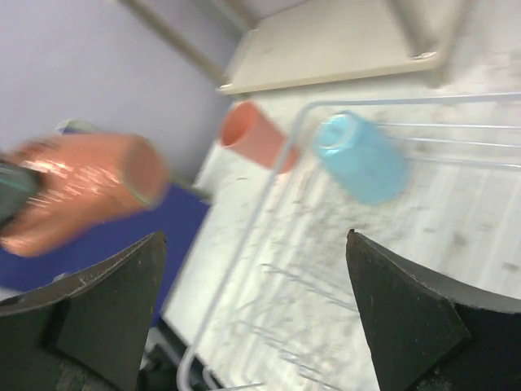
Operator: Which way would a fan aimed from the pink cup located at (248, 133) at the light blue cup located at (359, 155) push the air, left or right as seen by the camera?
Robot: right
Operator: Using only one horizontal arrow key, which one, right or left, walks a crosshair from the light blue cup located at (359, 155) onto the pink cup located at (248, 133)?
Robot: left
